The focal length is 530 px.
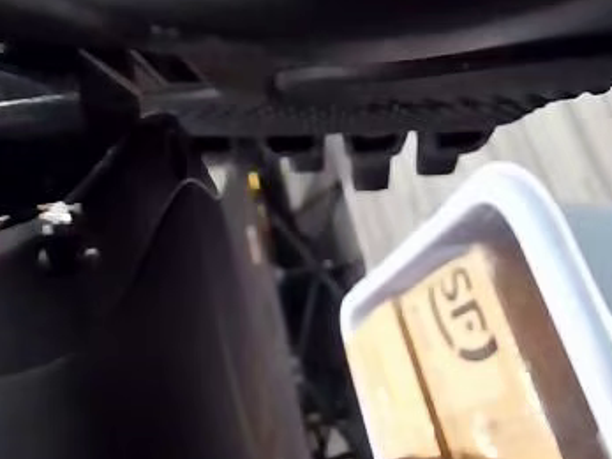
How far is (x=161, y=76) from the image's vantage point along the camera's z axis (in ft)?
0.21

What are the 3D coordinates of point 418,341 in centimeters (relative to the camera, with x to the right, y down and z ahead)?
(10.0, 10.0, 48.2)

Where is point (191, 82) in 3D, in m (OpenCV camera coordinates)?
(-0.014, -0.019, 0.066)

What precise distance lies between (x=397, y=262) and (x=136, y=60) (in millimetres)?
432

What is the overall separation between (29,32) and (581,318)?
34.3cm

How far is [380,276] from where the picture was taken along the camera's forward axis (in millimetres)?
513

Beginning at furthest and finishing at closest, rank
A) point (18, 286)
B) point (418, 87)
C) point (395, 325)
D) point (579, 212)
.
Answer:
point (395, 325) > point (579, 212) > point (418, 87) > point (18, 286)

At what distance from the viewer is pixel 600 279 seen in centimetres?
32.9

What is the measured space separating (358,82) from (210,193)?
0.089 feet

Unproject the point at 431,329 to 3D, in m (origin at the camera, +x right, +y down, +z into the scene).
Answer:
(0.107, 0.085, 0.465)

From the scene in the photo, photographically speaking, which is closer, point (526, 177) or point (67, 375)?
point (67, 375)

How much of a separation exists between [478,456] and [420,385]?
73 millimetres

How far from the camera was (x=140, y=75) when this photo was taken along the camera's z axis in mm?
65

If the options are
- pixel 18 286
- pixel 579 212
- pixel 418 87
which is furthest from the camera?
pixel 579 212

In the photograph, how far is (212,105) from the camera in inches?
2.85

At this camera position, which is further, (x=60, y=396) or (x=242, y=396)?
(x=242, y=396)

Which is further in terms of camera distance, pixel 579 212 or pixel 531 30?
pixel 579 212

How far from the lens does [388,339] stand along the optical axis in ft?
1.71

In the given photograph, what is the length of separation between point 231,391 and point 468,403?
408mm

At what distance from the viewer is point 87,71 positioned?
0.06 meters

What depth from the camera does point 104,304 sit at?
52mm

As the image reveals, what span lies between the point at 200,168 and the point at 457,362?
0.41 m

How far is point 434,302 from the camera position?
458 millimetres
